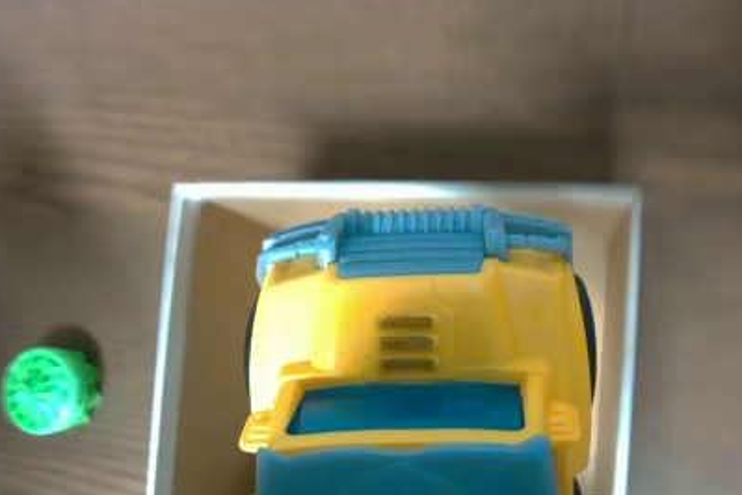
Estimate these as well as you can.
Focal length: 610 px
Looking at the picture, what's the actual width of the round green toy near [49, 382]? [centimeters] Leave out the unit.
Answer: 5.4
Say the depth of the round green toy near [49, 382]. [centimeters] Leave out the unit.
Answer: 35.4
